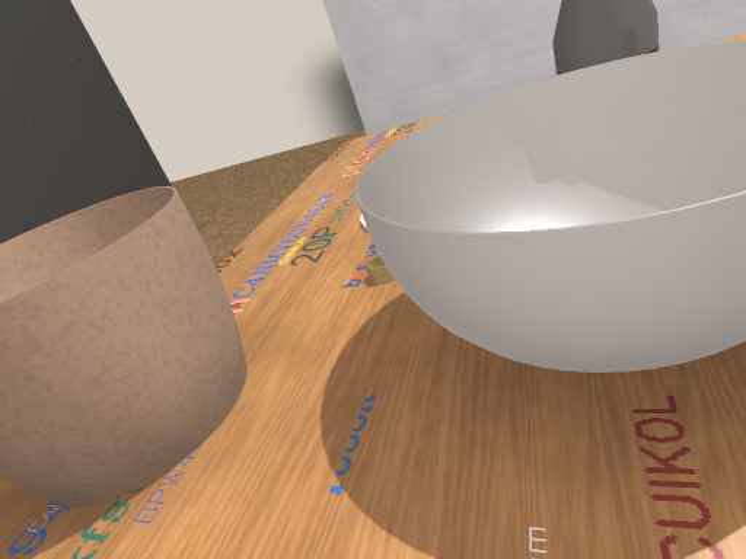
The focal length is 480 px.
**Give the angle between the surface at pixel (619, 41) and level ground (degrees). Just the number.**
90

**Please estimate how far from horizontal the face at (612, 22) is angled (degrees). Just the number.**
70

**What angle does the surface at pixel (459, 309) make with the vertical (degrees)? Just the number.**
13

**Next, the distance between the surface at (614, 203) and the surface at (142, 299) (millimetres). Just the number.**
214

